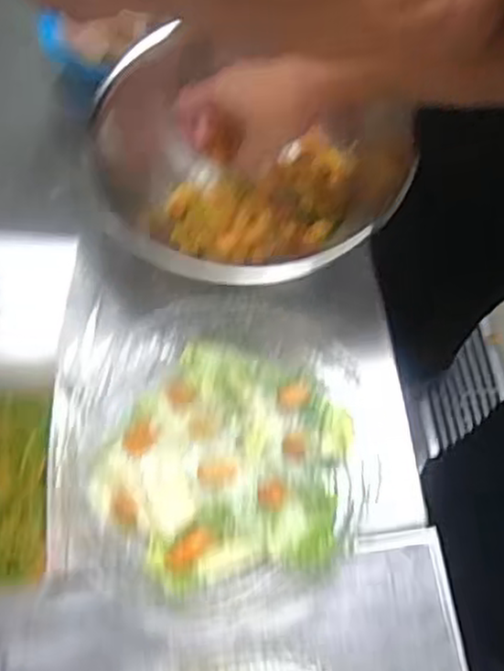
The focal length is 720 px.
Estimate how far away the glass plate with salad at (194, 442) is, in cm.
56.1
